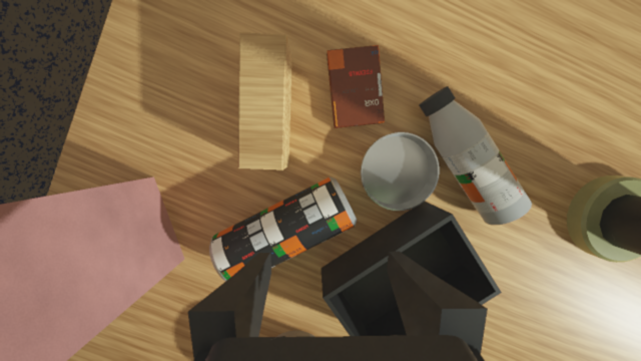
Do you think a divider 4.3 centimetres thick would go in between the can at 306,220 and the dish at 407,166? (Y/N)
N
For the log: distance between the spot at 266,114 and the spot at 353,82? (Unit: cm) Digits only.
9.7
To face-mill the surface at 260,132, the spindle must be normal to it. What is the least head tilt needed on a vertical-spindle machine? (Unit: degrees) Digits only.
0
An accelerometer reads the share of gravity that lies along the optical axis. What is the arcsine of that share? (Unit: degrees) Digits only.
84
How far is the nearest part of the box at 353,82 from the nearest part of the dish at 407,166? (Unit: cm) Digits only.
1.3
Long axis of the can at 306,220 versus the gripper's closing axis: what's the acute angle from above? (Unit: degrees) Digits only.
26
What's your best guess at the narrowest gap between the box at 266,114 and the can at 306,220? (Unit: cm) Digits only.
2.7
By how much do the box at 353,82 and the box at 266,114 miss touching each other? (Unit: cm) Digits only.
3.5
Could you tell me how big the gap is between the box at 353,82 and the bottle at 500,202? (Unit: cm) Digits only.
3.3
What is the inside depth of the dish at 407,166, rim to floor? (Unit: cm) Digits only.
1.8
